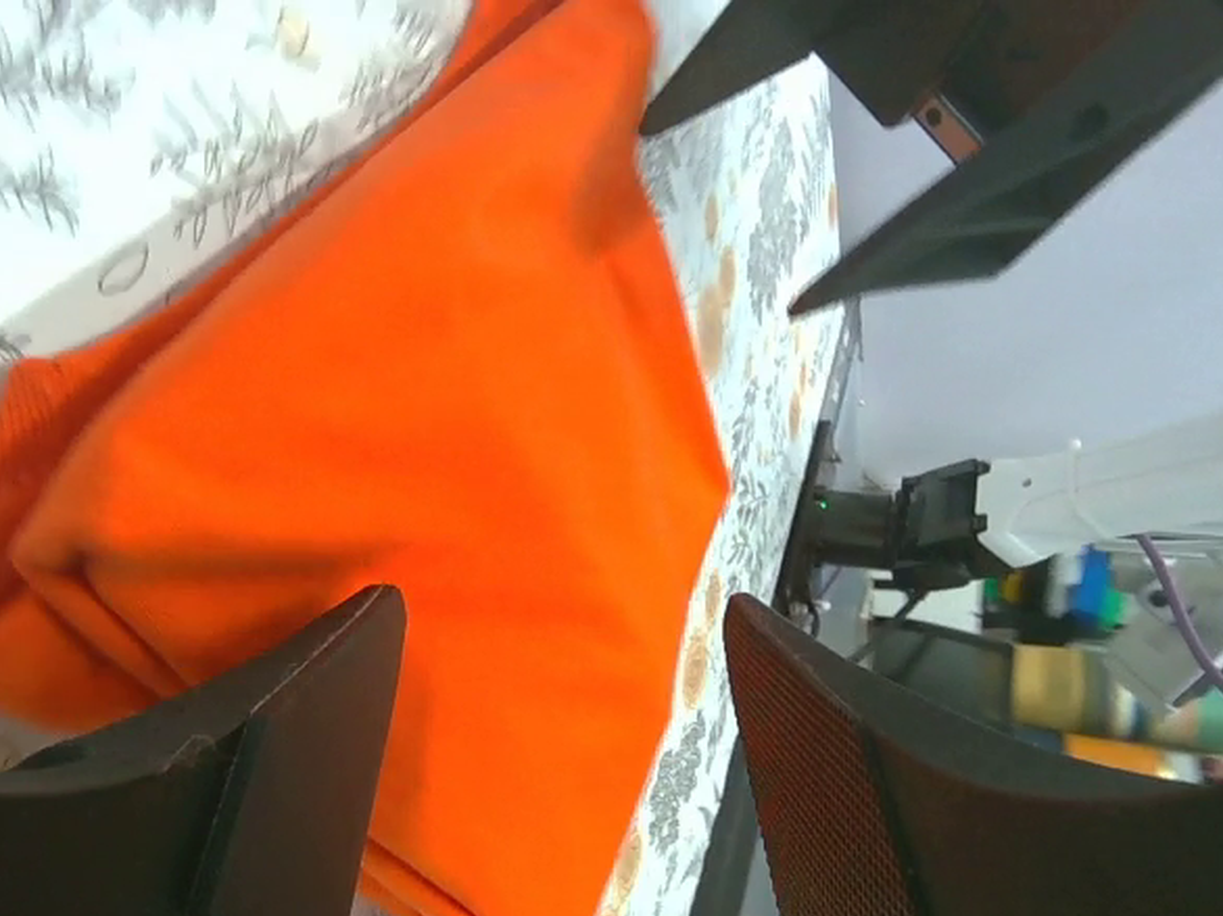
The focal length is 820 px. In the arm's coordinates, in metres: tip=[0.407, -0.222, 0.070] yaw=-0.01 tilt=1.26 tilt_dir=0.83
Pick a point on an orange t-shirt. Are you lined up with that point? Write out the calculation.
Orange t-shirt: pixel (435, 395)
Spot straight below the gripper: (410, 591)
Offset right in the image ≈ 0.006 m
Offset up in the image ≈ 0.039 m
Image right, in the arm's axes = (cos(yaw), sin(yaw)) = (cos(-0.01), sin(-0.01)) = (1.000, -0.010)
Image up, in the arm's axes = (-sin(yaw), cos(yaw)) = (0.010, 1.000)
Move = offset right × image right + offset up × image up = 0.006 × (1.000, -0.010) + 0.039 × (0.010, 1.000) = (0.006, 0.039) m
Target = tip + move = (0.407, -0.222) + (0.006, 0.039) = (0.413, -0.183) m
Distance to move = √(0.006² + 0.039²) = 0.039 m
Lined up (within 0.02 m)? 0.039 ≥ 0.02, so no
